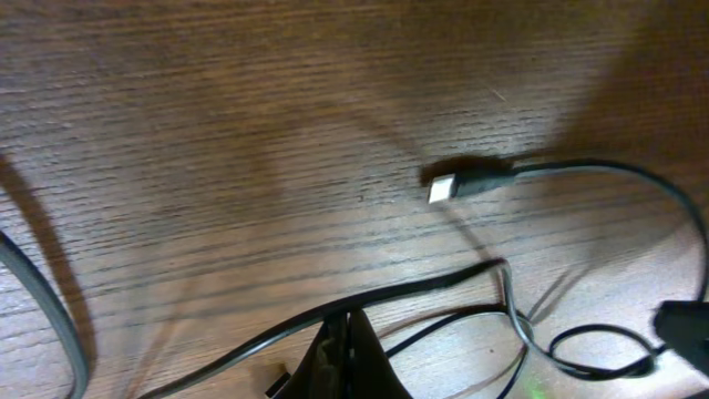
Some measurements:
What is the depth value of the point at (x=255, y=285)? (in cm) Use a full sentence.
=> In this image, the depth of the point at (x=255, y=285) is roughly 11.7 cm.
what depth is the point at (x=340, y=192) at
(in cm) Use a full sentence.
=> The point at (x=340, y=192) sits 10.5 cm from the camera.
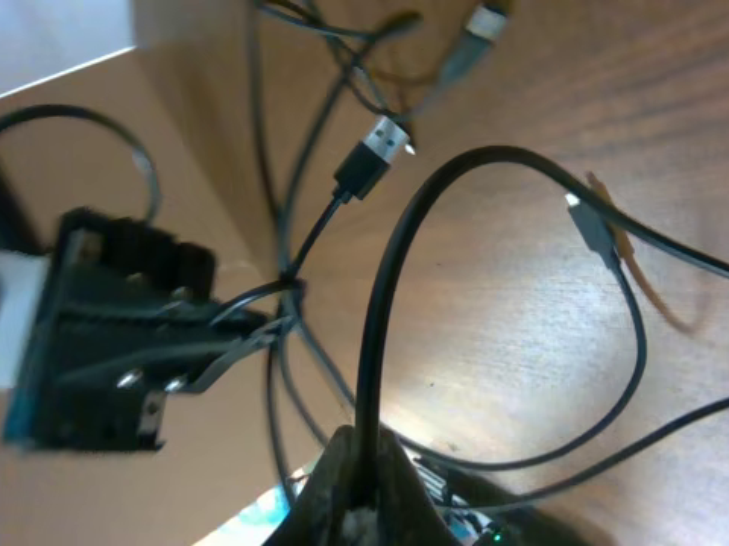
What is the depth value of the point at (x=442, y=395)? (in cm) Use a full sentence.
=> In this image, the depth of the point at (x=442, y=395) is roughly 50.1 cm.
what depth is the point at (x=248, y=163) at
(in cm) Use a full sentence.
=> The point at (x=248, y=163) sits 62.9 cm from the camera.
